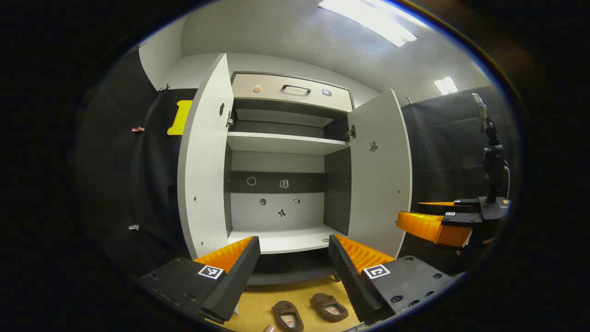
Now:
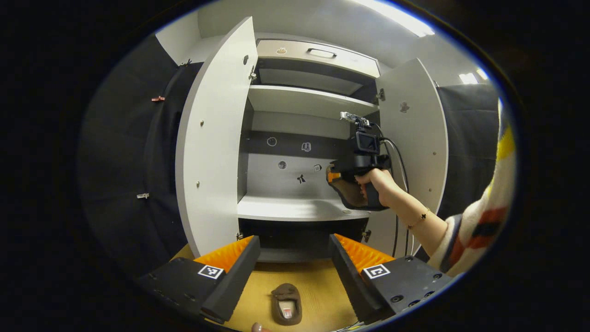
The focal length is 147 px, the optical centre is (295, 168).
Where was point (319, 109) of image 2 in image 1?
[294, 148]
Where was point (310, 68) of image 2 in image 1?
[285, 106]
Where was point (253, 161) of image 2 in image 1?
[235, 200]
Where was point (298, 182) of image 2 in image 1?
[279, 216]
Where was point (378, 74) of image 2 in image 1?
[350, 108]
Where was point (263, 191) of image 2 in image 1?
[247, 228]
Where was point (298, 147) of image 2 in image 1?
[276, 184]
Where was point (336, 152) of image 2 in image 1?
[313, 186]
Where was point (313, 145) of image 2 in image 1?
[290, 181]
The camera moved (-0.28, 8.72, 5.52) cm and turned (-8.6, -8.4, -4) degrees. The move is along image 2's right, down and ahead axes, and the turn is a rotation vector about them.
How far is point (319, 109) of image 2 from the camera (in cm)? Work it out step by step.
Match in image 1: (294, 148)
Lens distortion: too large to triangulate
Estimated depth: about 57.7 cm
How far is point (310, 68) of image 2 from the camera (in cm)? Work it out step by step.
Match in image 1: (285, 106)
Lens distortion: too large to triangulate
Estimated depth: about 45.4 cm
